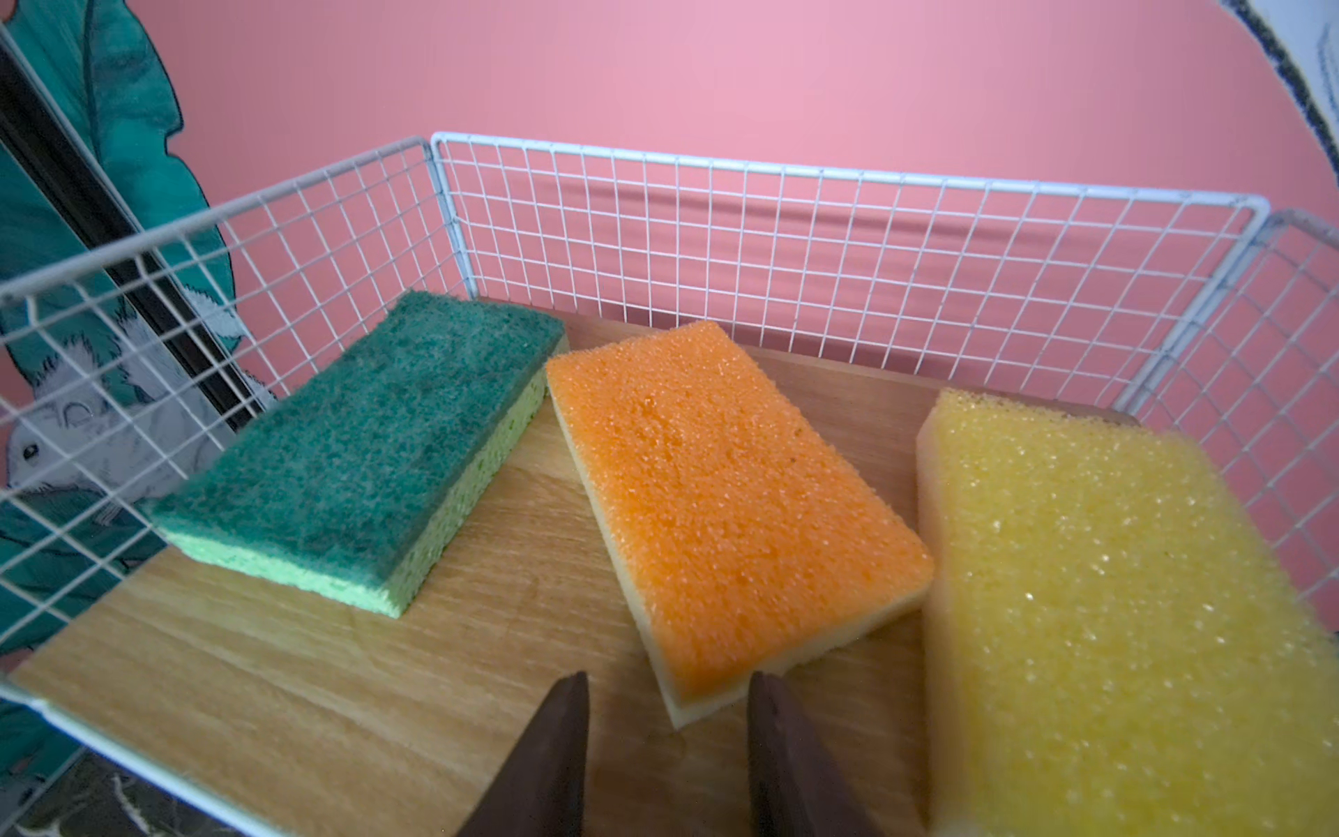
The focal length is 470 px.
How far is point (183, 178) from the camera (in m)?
0.418
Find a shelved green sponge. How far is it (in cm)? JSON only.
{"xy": [332, 503], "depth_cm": 12.2}
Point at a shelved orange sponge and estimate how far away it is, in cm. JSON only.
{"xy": [764, 556], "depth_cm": 10.8}
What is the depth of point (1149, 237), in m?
0.250
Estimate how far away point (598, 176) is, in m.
0.314
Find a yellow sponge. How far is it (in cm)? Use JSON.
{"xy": [1132, 669], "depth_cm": 9.0}
